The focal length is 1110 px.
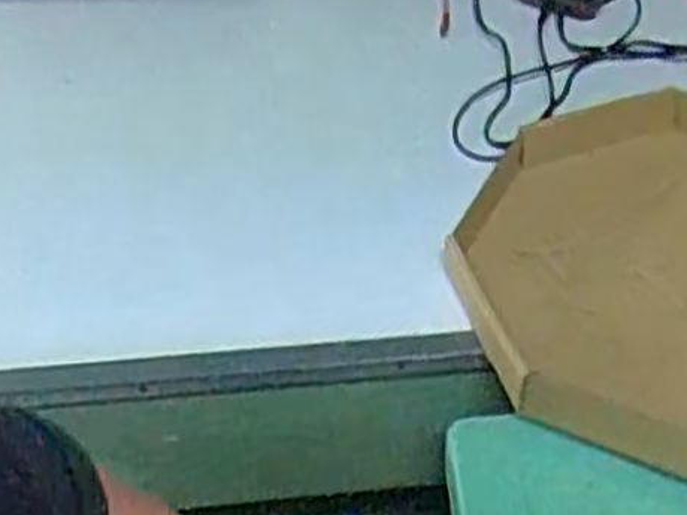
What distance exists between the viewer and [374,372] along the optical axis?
722 millimetres

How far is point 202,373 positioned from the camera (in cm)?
72.3

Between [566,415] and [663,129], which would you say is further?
[663,129]

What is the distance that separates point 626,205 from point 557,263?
0.071m

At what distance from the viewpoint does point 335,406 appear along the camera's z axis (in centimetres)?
75.2

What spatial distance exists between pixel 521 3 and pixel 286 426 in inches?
16.15

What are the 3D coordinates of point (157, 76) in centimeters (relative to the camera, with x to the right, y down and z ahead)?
(-17.1, -16.7, 103.1)

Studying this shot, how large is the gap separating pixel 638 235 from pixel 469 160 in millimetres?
158

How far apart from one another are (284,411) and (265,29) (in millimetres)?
408

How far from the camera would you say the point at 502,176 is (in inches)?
30.40

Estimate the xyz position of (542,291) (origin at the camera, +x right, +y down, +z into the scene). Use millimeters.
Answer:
(128, 22, 709)

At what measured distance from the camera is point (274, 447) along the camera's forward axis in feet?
2.592

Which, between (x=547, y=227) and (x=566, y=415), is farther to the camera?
(x=547, y=227)

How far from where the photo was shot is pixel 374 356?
71.1cm

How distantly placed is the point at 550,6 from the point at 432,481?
401mm

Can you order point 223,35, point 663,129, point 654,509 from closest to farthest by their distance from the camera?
1. point 654,509
2. point 663,129
3. point 223,35

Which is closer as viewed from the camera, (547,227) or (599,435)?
(599,435)

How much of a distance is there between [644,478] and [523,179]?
22.8 centimetres

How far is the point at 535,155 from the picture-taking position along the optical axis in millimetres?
779

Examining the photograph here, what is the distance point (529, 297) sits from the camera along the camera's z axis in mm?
706

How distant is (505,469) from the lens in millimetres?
641

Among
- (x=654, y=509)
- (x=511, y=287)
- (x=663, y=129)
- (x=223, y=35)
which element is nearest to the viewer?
(x=654, y=509)

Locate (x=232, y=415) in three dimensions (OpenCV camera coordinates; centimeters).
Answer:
(-7.4, 10.6, 75.3)
